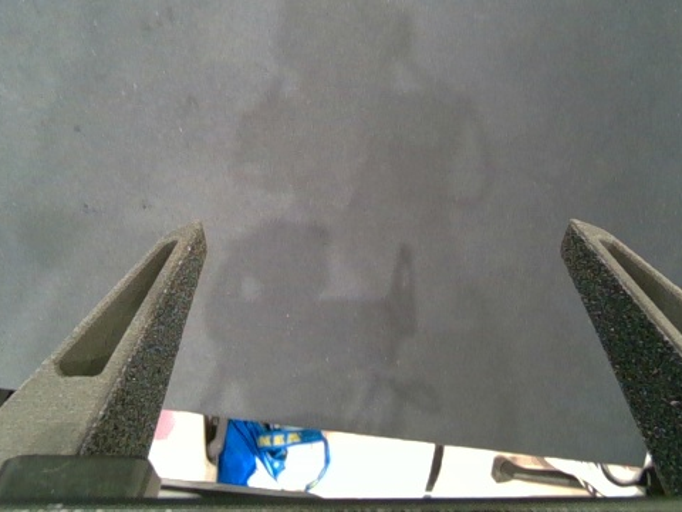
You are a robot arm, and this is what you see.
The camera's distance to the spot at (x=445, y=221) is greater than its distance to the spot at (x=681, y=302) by 21.1 centimeters.
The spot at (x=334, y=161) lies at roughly 28.8 centimeters from the camera.
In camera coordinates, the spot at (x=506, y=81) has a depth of 29.9 centimeters.
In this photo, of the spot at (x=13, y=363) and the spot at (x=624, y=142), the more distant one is the spot at (x=624, y=142).
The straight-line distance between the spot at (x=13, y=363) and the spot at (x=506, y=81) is 35.1 centimeters.
